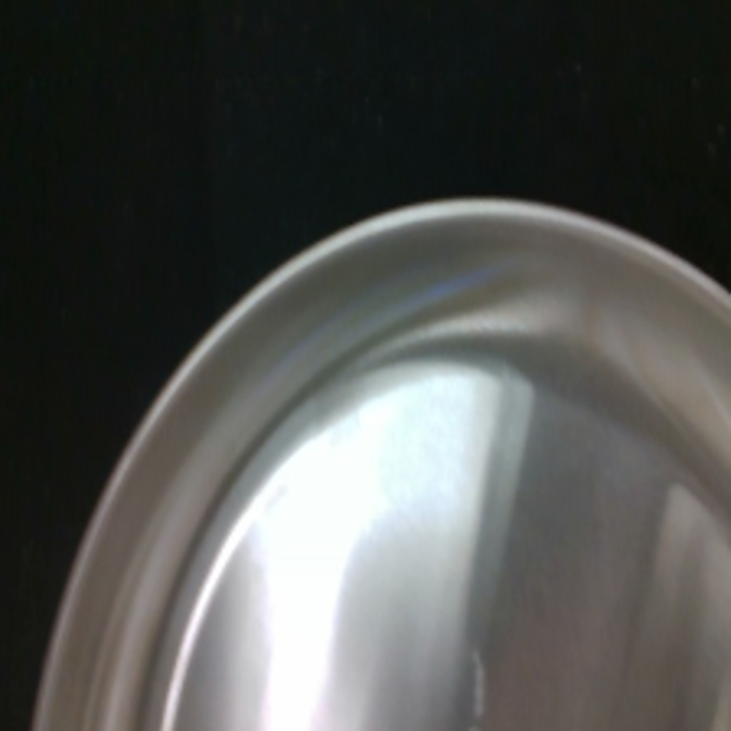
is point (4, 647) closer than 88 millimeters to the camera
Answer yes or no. No.
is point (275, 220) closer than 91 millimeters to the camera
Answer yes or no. No.
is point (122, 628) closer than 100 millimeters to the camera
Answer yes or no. No.
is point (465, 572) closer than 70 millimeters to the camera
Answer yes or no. No.
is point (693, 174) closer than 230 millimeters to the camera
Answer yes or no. Yes.
